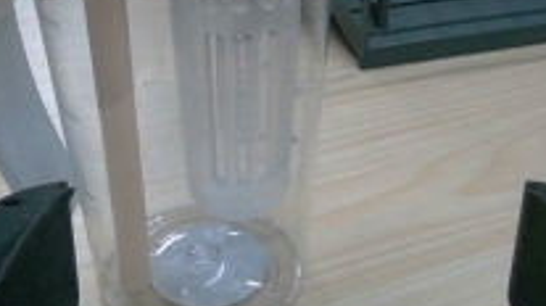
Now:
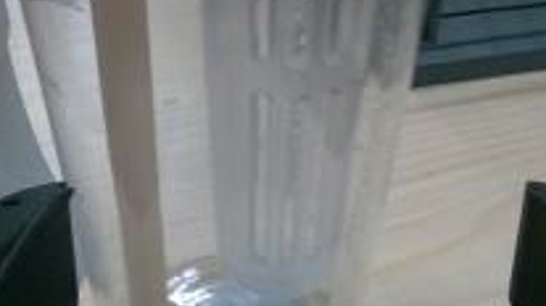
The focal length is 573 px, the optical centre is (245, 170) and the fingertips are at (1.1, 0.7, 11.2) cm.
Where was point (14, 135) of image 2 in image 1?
[21, 81]
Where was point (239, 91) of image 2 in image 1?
[196, 33]
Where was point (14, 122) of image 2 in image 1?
[22, 72]
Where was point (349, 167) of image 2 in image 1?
[287, 100]
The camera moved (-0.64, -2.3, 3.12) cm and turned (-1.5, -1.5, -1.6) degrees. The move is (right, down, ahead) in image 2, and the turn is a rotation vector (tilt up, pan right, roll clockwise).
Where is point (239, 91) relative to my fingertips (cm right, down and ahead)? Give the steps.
In image 1: (196, 33)
Lens distortion: small
Without the rotation = (196, 33) rotated by (1.5, 1.5, 1.6) degrees = (215, 16)
Shift in y = 16 - 91 = -75 px
Pixels from centre = 16 - 170 = -154 px
Depth = (focal length * move down - pixels from centre * move ahead) / shift = (573 * (-2.3) - (-154) * 3.12) / (-75) = (-1317.9 - (-480.48)) / (-75) = -837.42 / (-75) = 11.2 cm
Right of the camera = (x - centre x) * depth / focal length = (239 - 245) * 11.2 / 573 = -0.1 cm
Down from the camera = (y - centre y) * depth / focal length = (91 - 170) * 11.2 / 573 = -1.5 cm
Offset = (right, down, depth) - fingertips = (-0.1, -1.5, 11.2) - (1.1, 0.7, 11.2) = (-1.2, -2.2, 0.0) cm
Between the fingers? no
